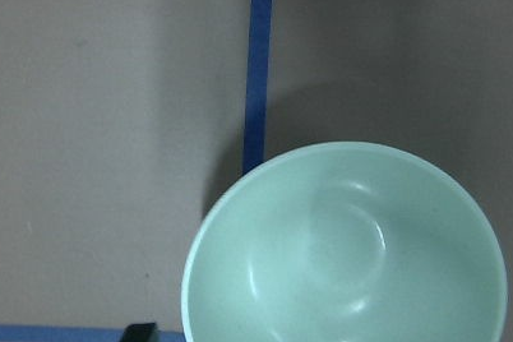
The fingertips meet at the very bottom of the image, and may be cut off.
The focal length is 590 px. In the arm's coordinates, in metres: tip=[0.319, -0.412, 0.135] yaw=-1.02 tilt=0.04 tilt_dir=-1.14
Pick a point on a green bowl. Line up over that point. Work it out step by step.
Green bowl: pixel (345, 291)
Going straight down, the gripper lands at: (306, 207)
Offset right in the picture ≈ 0.019 m
Offset up in the picture ≈ -0.044 m
Picture right, in the arm's axes = (cos(yaw), sin(yaw)) = (cos(-1.02), sin(-1.02)) = (0.523, -0.852)
Picture up, in the arm's axes = (-sin(yaw), cos(yaw)) = (0.852, 0.523)
Move = offset right × picture right + offset up × picture up = 0.019 × (0.523, -0.852) + (-0.044) × (0.852, 0.523) = (-0.028, -0.039) m
Goal = tip + move = (0.319, -0.412) + (-0.028, -0.039) = (0.291, -0.451) m
Distance to move = √((-0.028)² + (-0.039)²) = 0.048 m
Lined up to begin with (within 0.02 m)? 0.048 ≥ 0.02, so no
